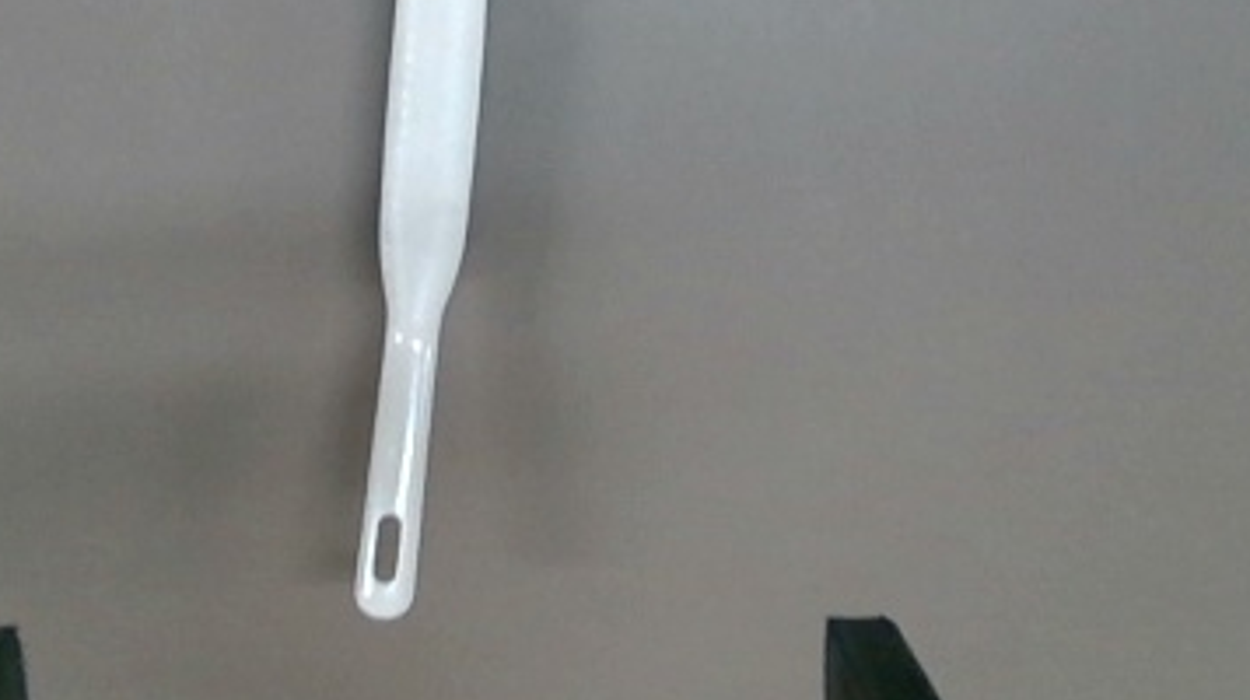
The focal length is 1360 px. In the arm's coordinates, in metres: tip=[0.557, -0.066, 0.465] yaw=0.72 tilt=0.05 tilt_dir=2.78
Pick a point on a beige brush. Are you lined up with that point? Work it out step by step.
Beige brush: pixel (428, 253)
Going straight down, the gripper lands at: (508, 210)
Offset right in the image ≈ -0.034 m
Offset up in the image ≈ -0.013 m
Image right, in the arm's axes = (cos(yaw), sin(yaw)) = (cos(0.72), sin(0.72)) = (0.752, 0.659)
Image up, in the arm's axes = (-sin(yaw), cos(yaw)) = (-0.659, 0.752)
Move = offset right × image right + offset up × image up = -0.034 × (0.752, 0.659) + (-0.013) × (-0.659, 0.752) = (-0.017, -0.032) m
Goal = tip + move = (0.557, -0.066) + (-0.017, -0.032) = (0.540, -0.098) m
Distance to move = √((-0.017)² + (-0.032)²) = 0.036 m
Lined up (within 0.02 m)? 0.036 ≥ 0.02, so no
